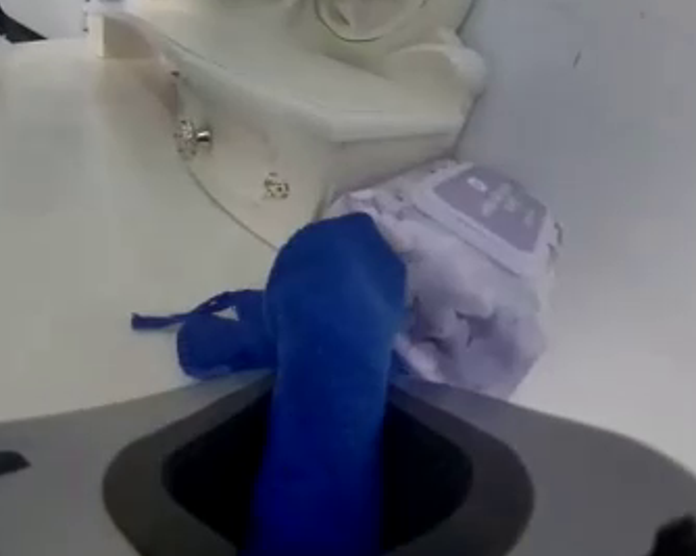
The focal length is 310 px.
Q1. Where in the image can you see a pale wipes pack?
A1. (476, 246)

